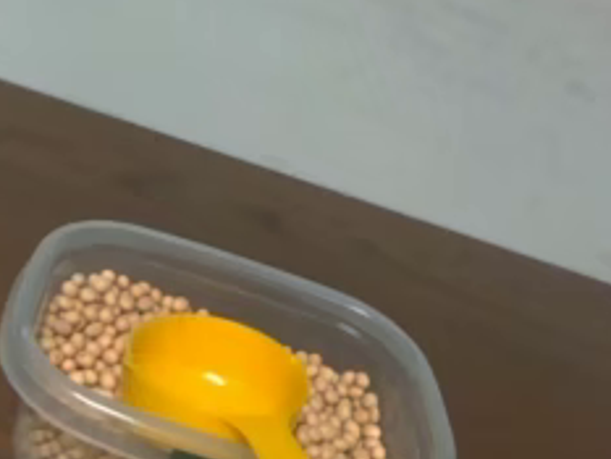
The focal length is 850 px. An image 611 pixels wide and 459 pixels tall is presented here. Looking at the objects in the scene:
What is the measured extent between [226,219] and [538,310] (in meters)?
0.235

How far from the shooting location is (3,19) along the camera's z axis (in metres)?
0.572

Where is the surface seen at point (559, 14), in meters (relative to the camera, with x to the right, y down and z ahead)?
(0.169, -0.146, 0.616)

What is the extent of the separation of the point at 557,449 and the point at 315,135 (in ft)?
0.905

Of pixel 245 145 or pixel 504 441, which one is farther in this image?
pixel 245 145

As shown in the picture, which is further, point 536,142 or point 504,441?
point 536,142

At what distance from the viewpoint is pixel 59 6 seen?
0.572 metres

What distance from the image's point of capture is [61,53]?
58.8 cm

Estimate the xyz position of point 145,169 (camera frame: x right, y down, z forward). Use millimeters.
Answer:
(-106, -40, 554)

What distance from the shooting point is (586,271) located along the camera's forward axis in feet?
2.349

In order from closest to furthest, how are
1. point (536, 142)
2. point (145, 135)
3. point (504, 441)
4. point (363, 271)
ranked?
point (504, 441) < point (363, 271) < point (145, 135) < point (536, 142)

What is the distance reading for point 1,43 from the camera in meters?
0.578

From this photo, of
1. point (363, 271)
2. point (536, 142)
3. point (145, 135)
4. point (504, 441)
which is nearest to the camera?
point (504, 441)

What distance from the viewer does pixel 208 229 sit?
51.8 cm

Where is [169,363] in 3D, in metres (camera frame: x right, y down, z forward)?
(-0.049, 0.048, 0.300)

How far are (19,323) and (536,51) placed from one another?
0.466m

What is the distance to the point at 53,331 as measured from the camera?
0.286 meters

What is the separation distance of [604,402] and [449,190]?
0.642 ft

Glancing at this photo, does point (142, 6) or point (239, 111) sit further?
point (239, 111)

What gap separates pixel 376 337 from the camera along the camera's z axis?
35.7 centimetres

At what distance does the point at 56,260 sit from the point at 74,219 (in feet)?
0.562

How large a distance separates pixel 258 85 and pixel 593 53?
23.4cm

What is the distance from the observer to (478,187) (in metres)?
0.671
